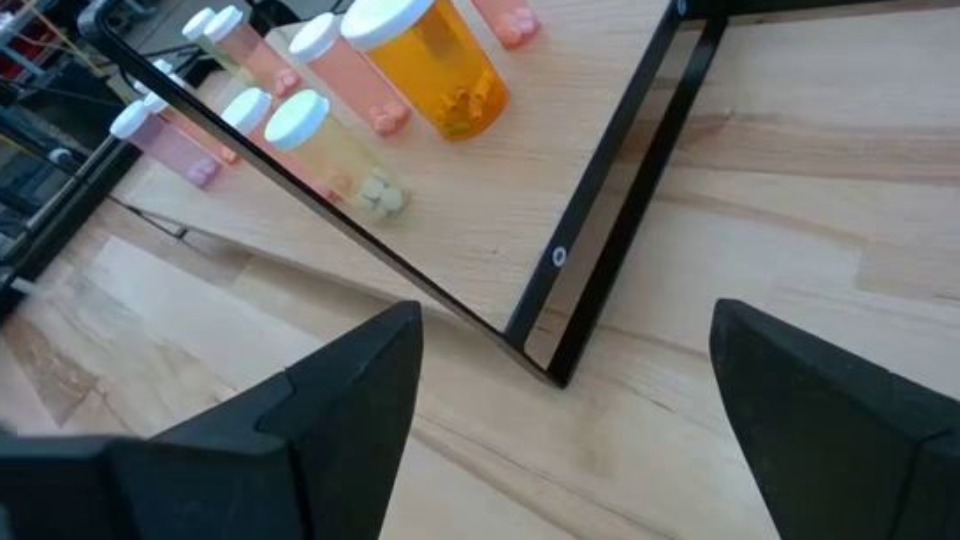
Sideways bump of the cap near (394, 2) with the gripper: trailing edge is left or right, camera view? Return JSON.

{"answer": "right"}

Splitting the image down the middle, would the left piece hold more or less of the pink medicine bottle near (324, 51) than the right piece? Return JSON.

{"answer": "more"}

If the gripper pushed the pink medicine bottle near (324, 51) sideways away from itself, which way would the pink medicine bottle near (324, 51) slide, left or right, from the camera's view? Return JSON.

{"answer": "left"}

